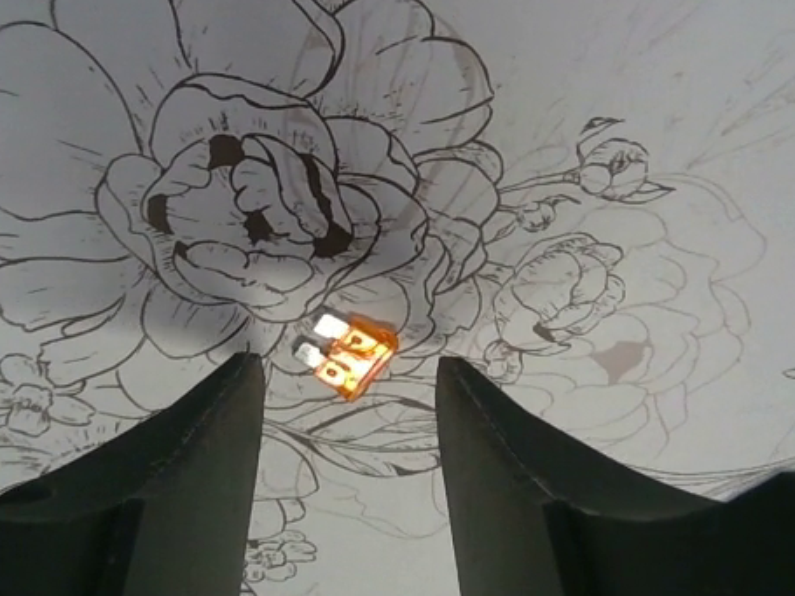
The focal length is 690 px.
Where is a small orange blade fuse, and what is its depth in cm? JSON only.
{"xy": [348, 355], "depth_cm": 15.8}
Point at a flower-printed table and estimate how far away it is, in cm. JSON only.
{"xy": [705, 56], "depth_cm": 12.9}
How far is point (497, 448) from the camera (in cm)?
9.1
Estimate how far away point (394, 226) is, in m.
0.14
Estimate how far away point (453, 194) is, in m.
0.14
